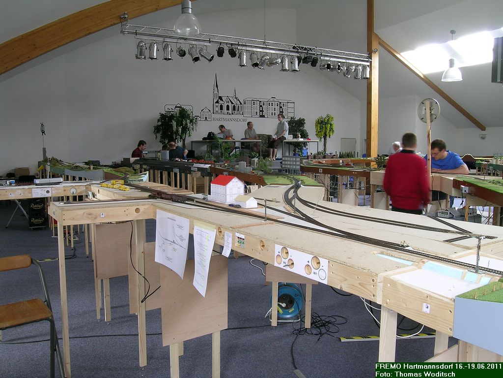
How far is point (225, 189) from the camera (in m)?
2.66
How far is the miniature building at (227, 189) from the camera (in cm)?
273.5
